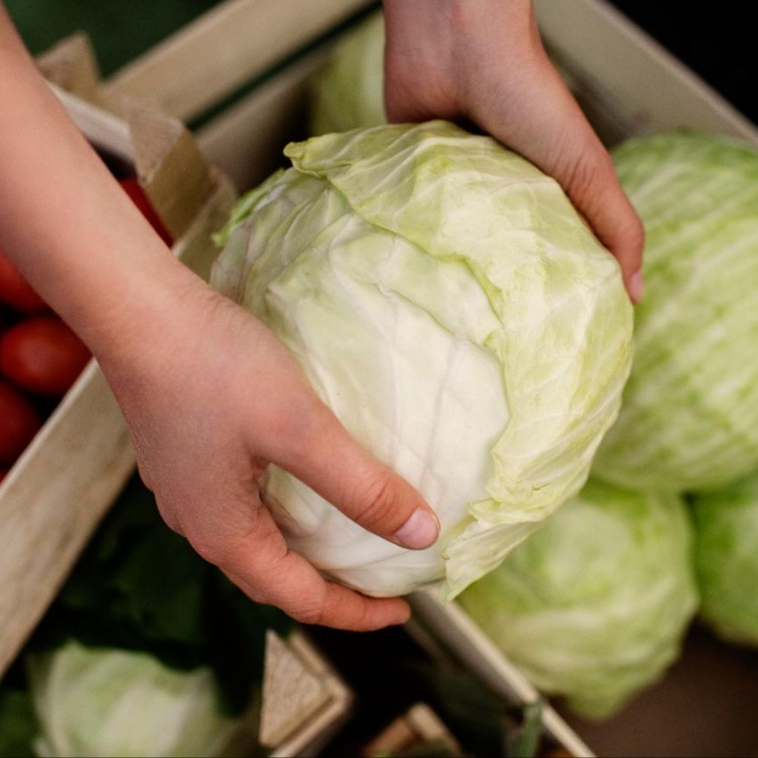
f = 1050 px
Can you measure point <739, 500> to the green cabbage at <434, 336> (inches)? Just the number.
12.2

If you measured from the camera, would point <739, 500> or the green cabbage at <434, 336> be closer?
green cabbage at <434, 336>

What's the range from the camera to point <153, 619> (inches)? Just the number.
21.6

